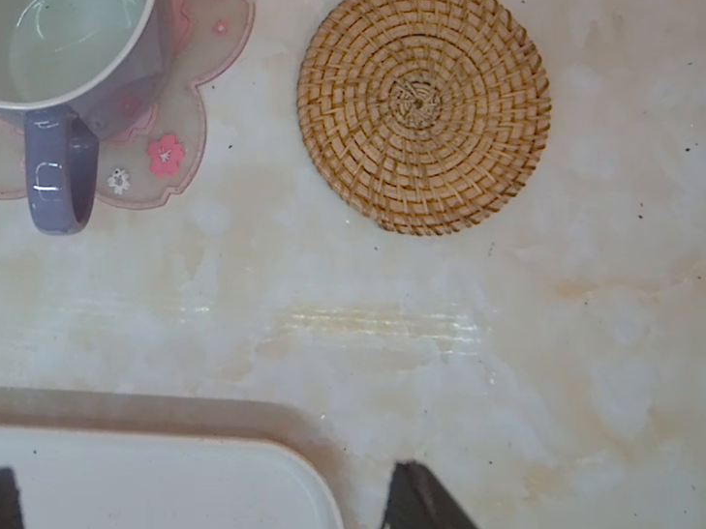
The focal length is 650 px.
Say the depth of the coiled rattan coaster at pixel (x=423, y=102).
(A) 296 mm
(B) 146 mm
(A)
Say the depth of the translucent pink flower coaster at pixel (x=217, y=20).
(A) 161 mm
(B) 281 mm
(B)
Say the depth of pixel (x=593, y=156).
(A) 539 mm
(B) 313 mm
(B)
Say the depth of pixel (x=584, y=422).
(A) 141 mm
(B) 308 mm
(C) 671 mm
(B)
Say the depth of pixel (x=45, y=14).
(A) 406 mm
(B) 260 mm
(B)
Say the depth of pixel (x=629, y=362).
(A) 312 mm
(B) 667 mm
(A)
